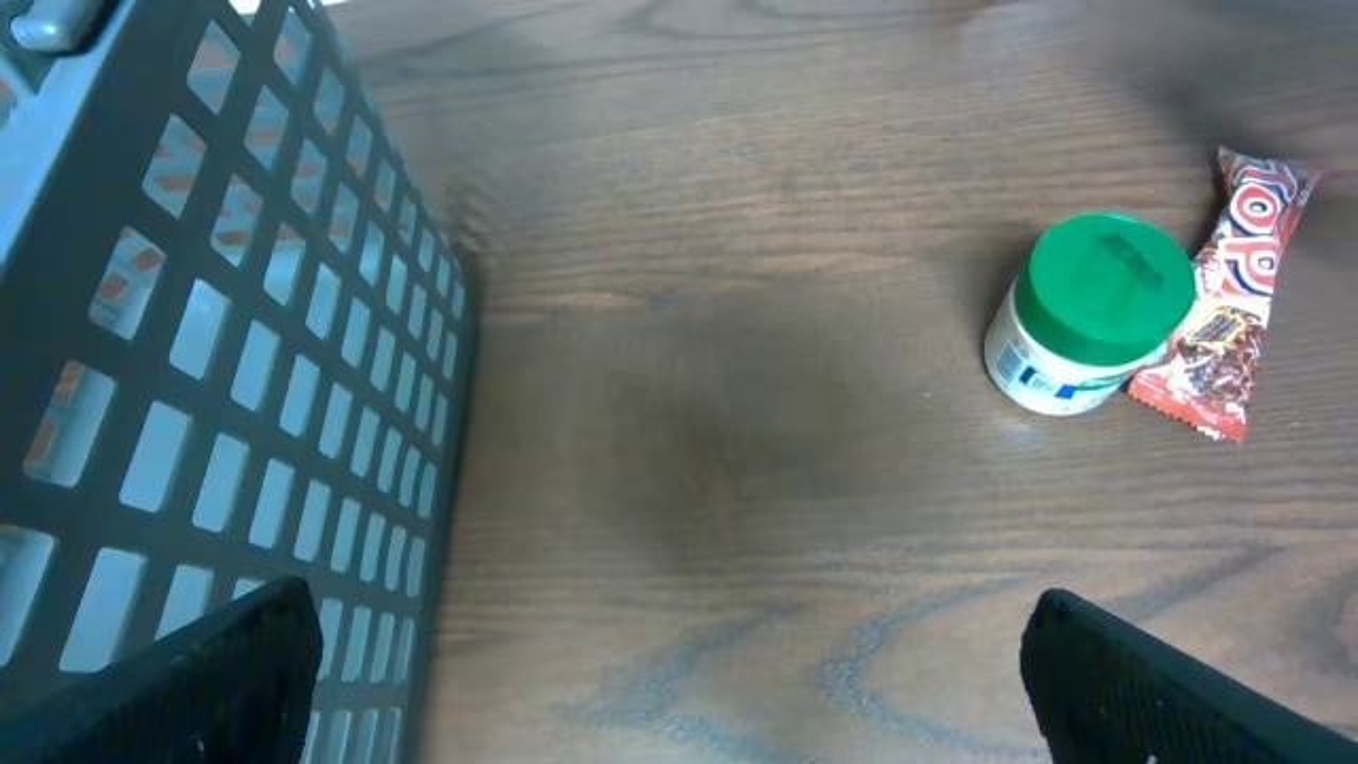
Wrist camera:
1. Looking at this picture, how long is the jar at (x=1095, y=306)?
about 0.100 meters
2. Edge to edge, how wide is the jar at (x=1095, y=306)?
about 0.065 meters
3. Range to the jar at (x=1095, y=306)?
about 0.286 meters
